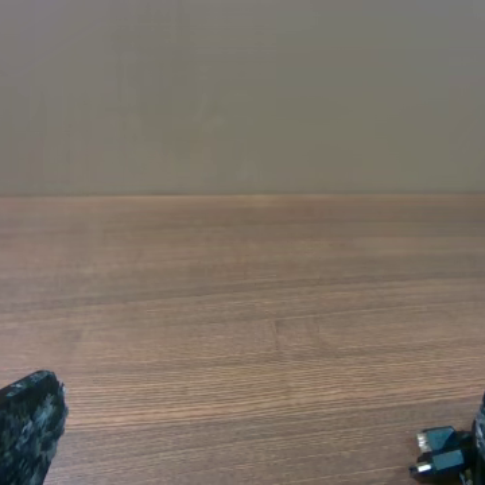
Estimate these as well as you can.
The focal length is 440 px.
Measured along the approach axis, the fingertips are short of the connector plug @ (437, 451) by 0.11 m.
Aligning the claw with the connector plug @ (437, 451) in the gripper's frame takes 0.10 m right and 0.16 m down.
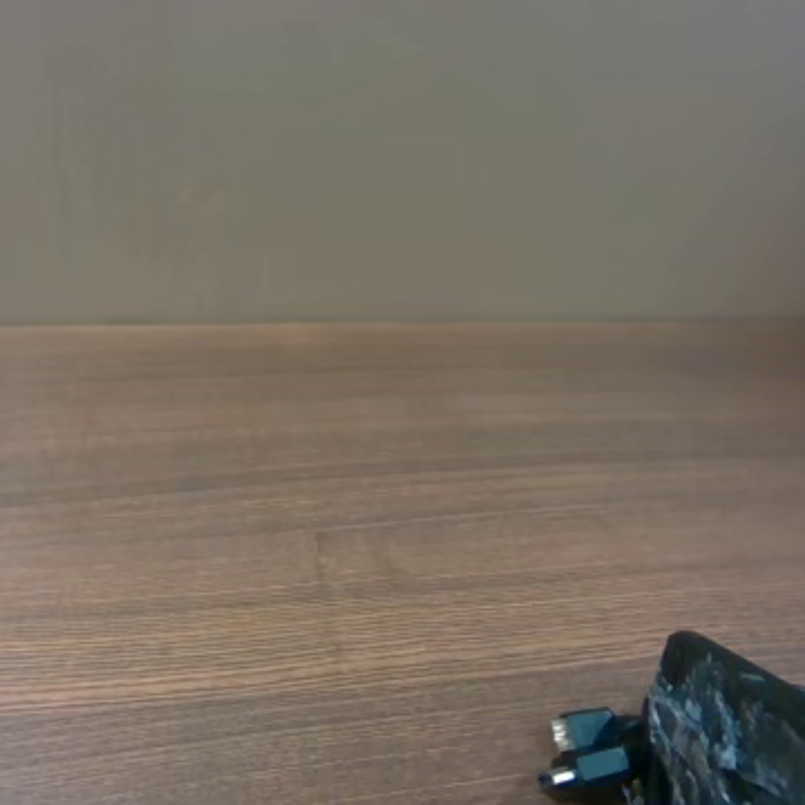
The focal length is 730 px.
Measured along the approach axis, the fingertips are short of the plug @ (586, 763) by 0.10 m.
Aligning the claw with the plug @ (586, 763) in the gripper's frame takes 0.10 m right and 0.16 m down.
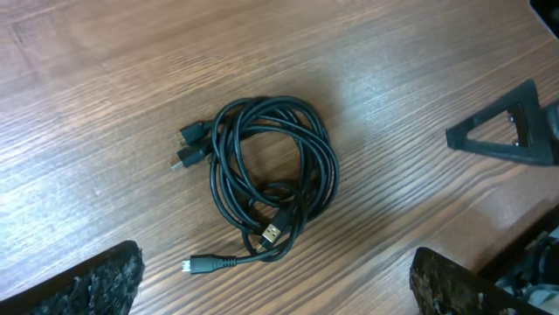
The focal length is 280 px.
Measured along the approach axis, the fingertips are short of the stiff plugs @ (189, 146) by 0.16 m.
